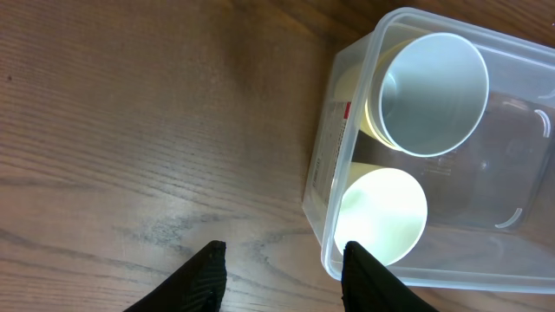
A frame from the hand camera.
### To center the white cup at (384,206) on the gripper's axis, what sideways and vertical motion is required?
3.1 inches to the right / 2.0 inches down.

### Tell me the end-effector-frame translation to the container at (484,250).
10.3 inches to the right / 7.4 inches down / 7.8 inches forward.

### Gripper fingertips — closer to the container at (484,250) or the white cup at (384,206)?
The white cup.

